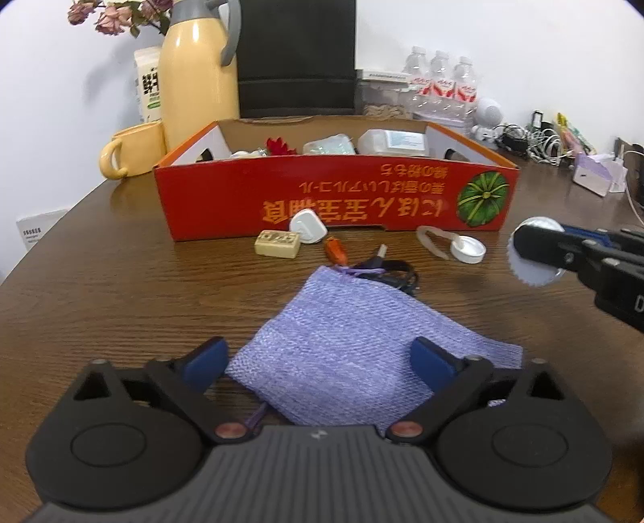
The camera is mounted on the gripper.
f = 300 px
Operator: Of the spot at (203, 353) and the spot at (400, 44), is the latter farther from the camera? (yes/no)
Robot: Yes
Operator: Please verify whether the lens is less than 390 mm from the spot at (247, 241). (yes/no)
Robot: Yes
Operator: I'm wondering how far the spot at (461, 57) is from the spot at (400, 44). In mm, please. Digits only.
Robot: 155
